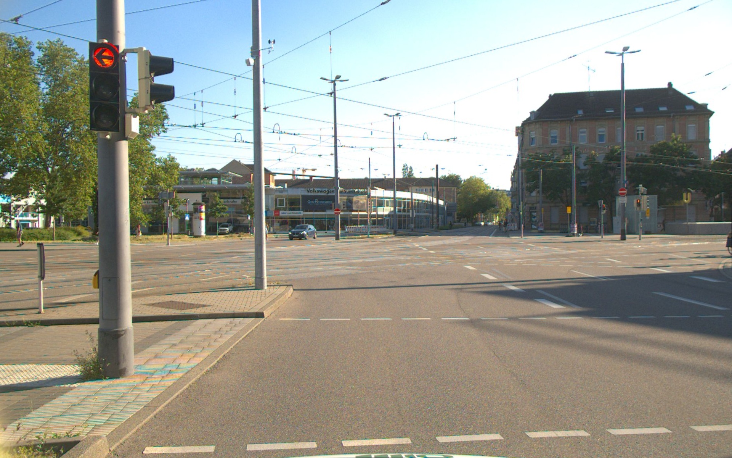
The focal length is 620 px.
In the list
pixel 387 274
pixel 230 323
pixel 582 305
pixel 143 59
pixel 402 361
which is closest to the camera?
pixel 143 59

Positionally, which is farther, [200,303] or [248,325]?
[200,303]

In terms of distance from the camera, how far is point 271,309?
10.6m

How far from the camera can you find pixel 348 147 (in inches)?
1268

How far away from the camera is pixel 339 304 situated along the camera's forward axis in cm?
1216

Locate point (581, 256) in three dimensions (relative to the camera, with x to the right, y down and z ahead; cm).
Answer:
(939, 132, 2753)

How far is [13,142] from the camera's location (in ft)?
182

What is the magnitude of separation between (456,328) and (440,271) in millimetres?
10534

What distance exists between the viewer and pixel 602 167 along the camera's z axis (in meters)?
79.4

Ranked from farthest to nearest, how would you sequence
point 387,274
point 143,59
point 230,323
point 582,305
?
1. point 387,274
2. point 582,305
3. point 230,323
4. point 143,59

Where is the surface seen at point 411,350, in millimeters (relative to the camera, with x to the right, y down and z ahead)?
(497, 1489, 7706)

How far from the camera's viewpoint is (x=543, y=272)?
65.2 ft

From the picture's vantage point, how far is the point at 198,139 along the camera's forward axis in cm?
2879

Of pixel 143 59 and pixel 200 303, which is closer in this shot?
pixel 143 59

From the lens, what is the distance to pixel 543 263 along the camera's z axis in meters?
23.6

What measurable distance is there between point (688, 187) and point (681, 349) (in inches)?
3178

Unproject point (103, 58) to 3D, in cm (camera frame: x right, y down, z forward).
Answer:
(-254, -150, 583)

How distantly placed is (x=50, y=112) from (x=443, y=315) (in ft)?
200

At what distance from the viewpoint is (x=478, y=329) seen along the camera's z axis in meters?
9.39

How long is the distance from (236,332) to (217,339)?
18.2 inches

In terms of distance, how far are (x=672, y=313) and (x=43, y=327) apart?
10.8 meters

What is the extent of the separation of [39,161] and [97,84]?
70.0m
